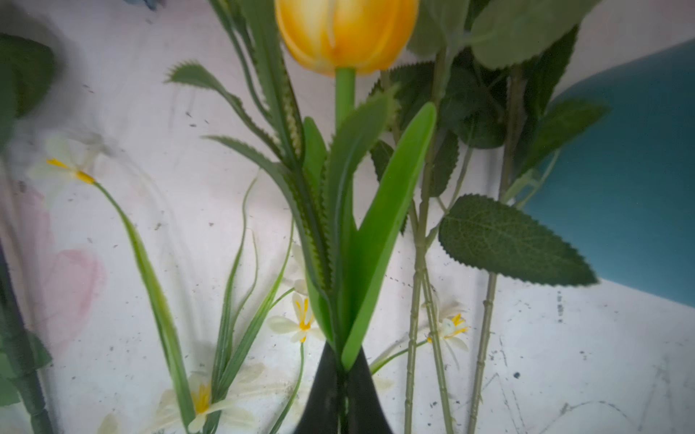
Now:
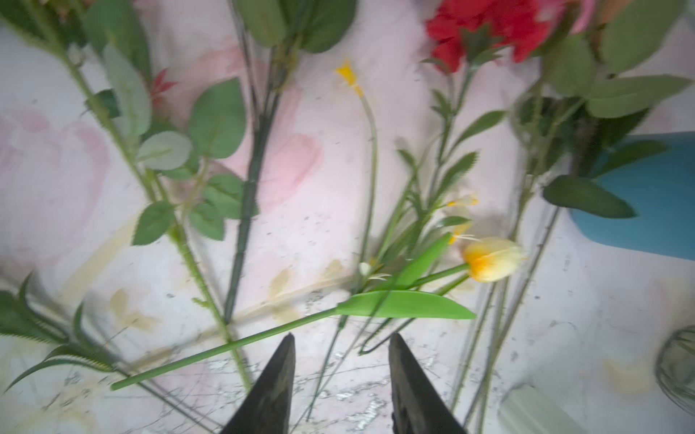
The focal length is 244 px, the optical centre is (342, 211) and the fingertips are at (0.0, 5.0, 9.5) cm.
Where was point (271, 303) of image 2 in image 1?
out of view
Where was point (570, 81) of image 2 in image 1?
[429, 28]
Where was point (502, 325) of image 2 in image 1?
[462, 428]
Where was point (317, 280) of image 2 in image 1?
[154, 419]
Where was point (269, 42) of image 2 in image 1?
out of view
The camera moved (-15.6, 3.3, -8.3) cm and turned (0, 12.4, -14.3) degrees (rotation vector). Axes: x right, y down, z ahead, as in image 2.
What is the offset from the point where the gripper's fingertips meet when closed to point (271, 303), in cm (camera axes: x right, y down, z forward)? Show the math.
Same point in image 1: out of view, so can't triangulate
Depth ≈ 20.0 cm
Right of the camera ≈ -5.8 cm
Down from the camera ≈ 7.1 cm
From the fingertips = (right, down, depth) - fingertips = (-5.8, 7.1, 20.0) - (0.0, 5.0, 9.5) = (-5.8, 2.1, 10.5) cm
Is that point where the fingertips would close? no
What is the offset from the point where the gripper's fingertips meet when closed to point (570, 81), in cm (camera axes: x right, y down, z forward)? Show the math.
Same point in image 1: (429, 28)
Lens distortion: small
Without the rotation = (429, 28) rotated by (0, -12.4, 14.3) degrees = (412, 59)
Shift in x = 412 - 570 = -158 px
Pixels from centre = 412 - 342 = 70 px
Depth = (focal length × move right - pixels from centre × move ahead) / shift = (244 × (-15.6) - 70 × (-8.3)) / (-158) = (-3806.4 - (-581)) / (-158) = -3225.4 / (-158) = 20.4 cm
Right of the camera ≈ 19.2 cm
Down from the camera ≈ -10.1 cm
From the fingertips = (right, down, depth) - fingertips = (19.2, -10.1, 20.4) - (0.0, 5.0, 9.5) = (19.2, -15.1, 10.9) cm
Is that point where the fingertips would close? no
